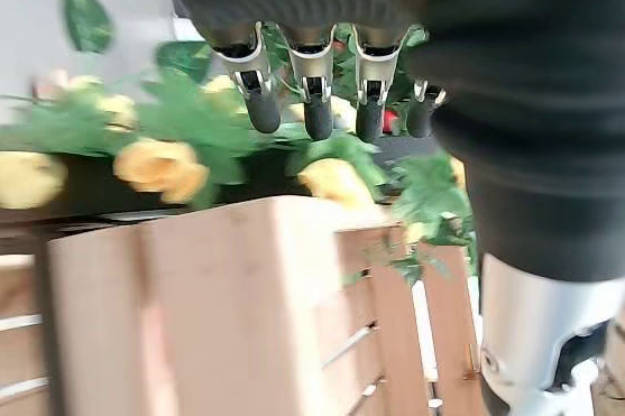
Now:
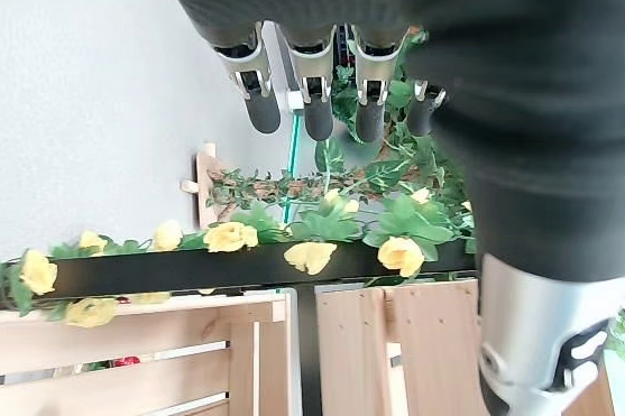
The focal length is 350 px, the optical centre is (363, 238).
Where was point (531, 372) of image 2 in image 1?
on the gripper
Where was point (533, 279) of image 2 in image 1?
on the gripper
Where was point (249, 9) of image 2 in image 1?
on the gripper
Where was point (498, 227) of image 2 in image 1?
on the gripper
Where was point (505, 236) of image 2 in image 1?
on the gripper
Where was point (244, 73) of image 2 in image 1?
on the gripper
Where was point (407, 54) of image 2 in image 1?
on the gripper
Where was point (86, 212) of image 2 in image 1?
out of view
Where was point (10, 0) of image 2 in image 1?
out of view
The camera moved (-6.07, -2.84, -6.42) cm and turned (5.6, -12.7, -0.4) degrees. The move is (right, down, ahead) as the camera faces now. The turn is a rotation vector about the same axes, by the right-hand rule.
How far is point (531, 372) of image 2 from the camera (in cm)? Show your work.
Match in image 1: it moves with the camera, so can't triangulate
Depth by eye ≈ 7.5 cm
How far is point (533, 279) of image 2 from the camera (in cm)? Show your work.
Match in image 1: it moves with the camera, so can't triangulate
Depth by eye ≈ 6.5 cm
